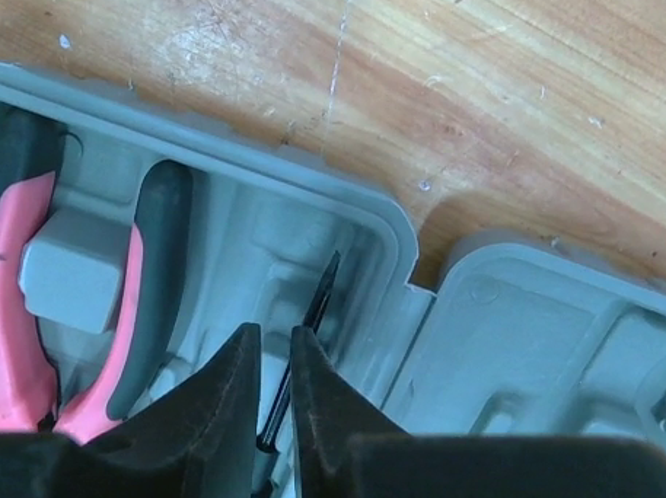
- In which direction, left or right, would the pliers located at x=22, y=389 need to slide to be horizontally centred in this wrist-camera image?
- right
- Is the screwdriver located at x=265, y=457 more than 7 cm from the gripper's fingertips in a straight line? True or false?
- false
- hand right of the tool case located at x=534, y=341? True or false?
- false
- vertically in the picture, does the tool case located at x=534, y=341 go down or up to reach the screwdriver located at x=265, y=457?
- down
